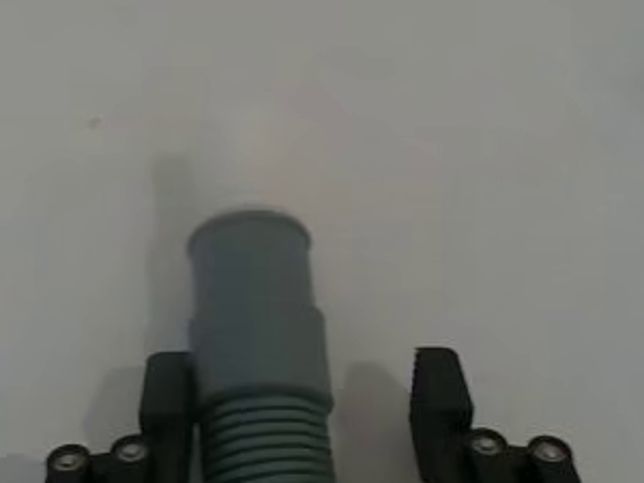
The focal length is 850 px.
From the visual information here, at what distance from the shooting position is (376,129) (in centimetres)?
20.7

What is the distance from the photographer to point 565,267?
0.191m

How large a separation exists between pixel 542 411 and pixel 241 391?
0.064 metres

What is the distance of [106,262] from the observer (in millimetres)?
185

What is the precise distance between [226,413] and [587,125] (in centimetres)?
12.0

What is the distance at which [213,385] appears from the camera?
5.85 inches

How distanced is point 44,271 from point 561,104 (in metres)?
0.131

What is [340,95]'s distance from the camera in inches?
8.35

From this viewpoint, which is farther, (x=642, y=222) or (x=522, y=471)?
(x=642, y=222)

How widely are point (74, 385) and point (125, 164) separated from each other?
55mm

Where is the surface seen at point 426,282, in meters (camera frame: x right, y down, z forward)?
(0.022, 0.009, 0.185)

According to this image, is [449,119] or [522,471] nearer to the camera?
[522,471]

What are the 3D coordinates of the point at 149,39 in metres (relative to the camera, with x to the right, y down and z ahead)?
(-0.045, -0.052, 0.219)

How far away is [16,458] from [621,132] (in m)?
0.159

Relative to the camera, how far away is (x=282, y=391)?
0.485ft

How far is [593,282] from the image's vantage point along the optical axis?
0.622ft

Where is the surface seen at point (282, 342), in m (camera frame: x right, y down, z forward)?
(-0.007, 0.018, 0.152)

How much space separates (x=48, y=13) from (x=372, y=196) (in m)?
0.100

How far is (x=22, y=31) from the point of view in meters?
0.218

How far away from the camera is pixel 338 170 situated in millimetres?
200

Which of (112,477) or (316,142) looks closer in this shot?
(112,477)
